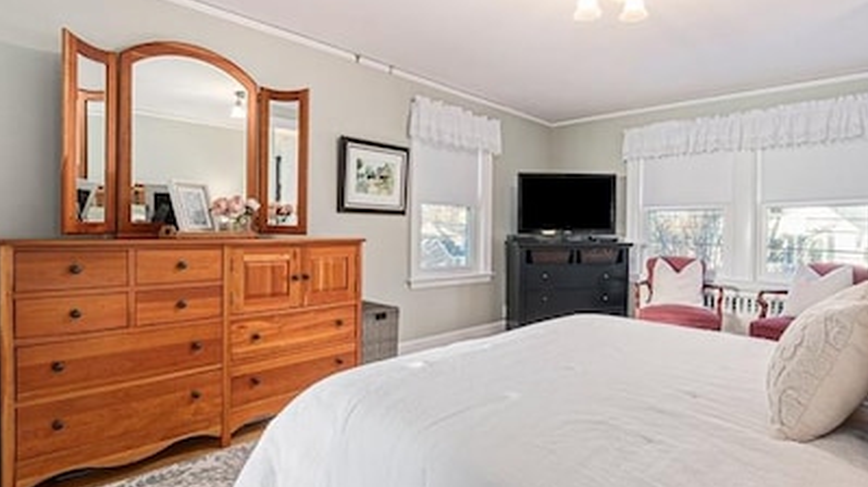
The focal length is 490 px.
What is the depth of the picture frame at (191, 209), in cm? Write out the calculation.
Opposite edges: (191, 183), (191, 232)
True span: about 26.6 cm
Span in pixels = 232 - 183 = 49 px
Distance = focal length * true span / span in pixels = 490 * 26.6 / 49 = 266.0 cm
